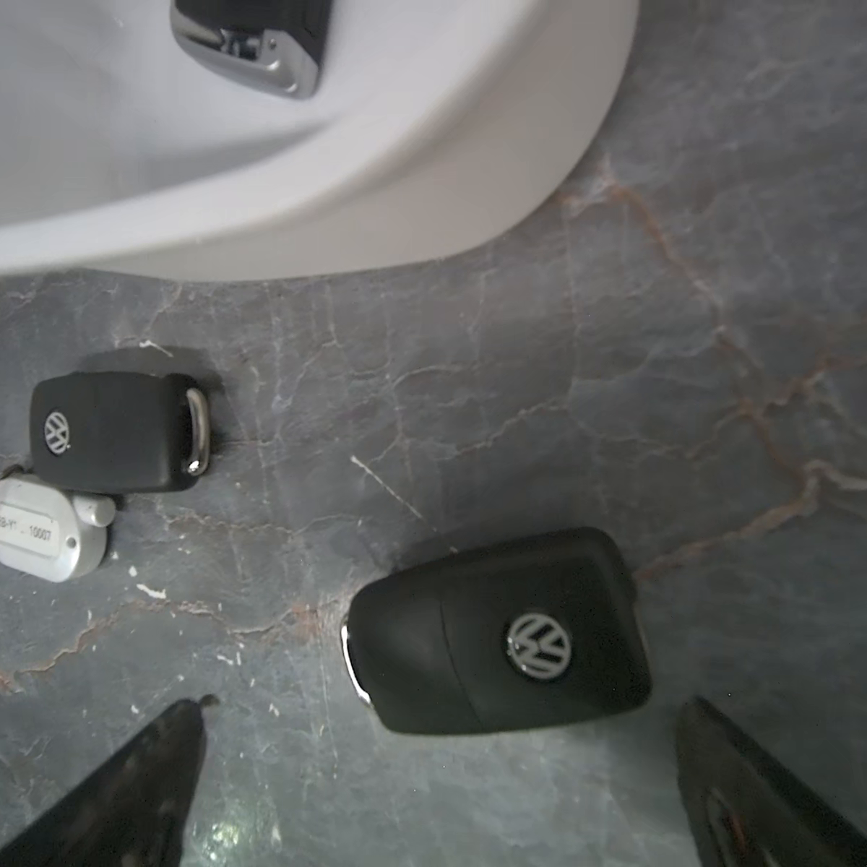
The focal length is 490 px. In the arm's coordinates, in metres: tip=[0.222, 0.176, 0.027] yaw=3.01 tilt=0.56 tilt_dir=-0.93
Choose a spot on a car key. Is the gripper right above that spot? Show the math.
Car key: at (503, 639)
Spot straight below the gripper: (456, 691)
Gap right in the image ≈ 0.010 m
Gap up in the image ≈ 0.012 m
Image right, in the arm's axes = (cos(yaw), sin(yaw)) = (cos(3.01), sin(3.01)) = (-0.991, 0.131)
Image up, in the arm's axes = (-sin(yaw), cos(yaw)) = (-0.131, -0.991)
Move = gap right · image right + gap up · image up = 0.010 · (-0.991, 0.131) + 0.012 · (-0.131, -0.991) = (-0.011, -0.011) m
New position = tip + move = (0.222, 0.176) + (-0.011, -0.011) = (0.211, 0.165) m
Length of the move = √((-0.011)² + (-0.011)²) = 0.016 m
Lined up (within 0.02 m)? 0.016 < 0.02, so yes
